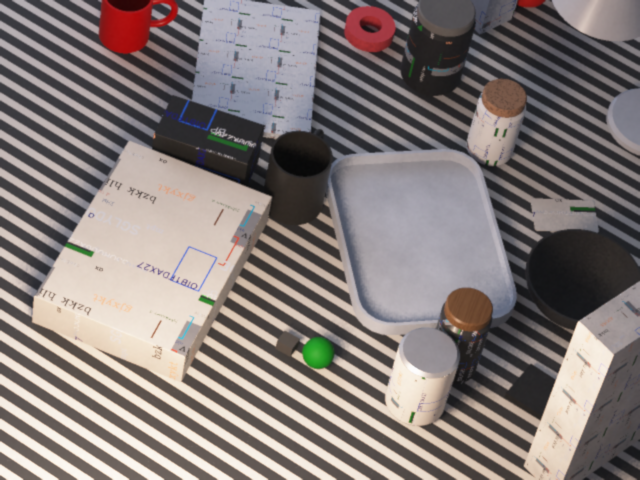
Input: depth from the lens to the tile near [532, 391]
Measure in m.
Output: 2.95 metres
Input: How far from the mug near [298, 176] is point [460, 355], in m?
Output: 0.31 metres
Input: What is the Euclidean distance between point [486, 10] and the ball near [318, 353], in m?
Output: 0.64 metres
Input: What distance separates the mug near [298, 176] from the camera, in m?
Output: 3.00 metres
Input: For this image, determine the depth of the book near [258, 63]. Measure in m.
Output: 3.23 metres
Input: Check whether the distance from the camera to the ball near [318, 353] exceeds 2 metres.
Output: Yes
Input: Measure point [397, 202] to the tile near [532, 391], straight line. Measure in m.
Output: 0.33 metres
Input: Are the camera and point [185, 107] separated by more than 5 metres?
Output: No
